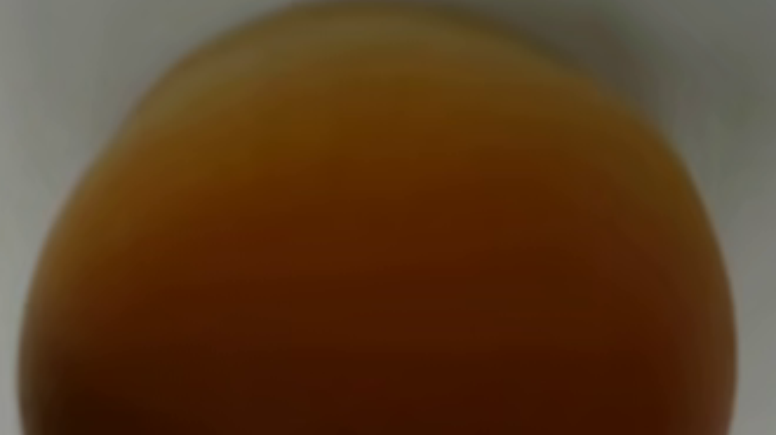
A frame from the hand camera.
Input: Give the vertical distance between the gripper's pointing direction and the peach at (377, 299) in the hand-mounted camera view. (in centimeters) Format: JSON Positive means down.
Output: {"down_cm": -0.8}
Input: Exercise: find the lateral displacement from the fingertips to the peach at (377, 299). (in centimeters) Format: JSON Use signs: + is left.
Output: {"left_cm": 1.0}
